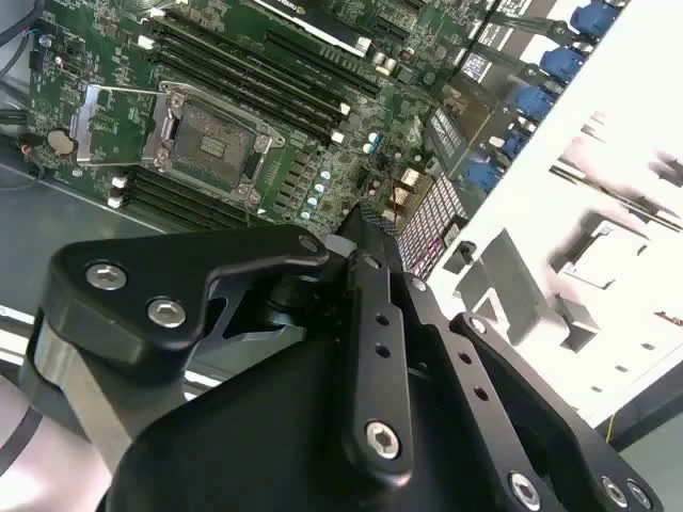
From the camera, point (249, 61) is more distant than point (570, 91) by 138 mm.
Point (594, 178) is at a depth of 357 mm.
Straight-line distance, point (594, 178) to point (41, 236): 445 mm.
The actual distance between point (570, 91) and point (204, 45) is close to 247 mm.
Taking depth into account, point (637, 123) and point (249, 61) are 308 mm apart.
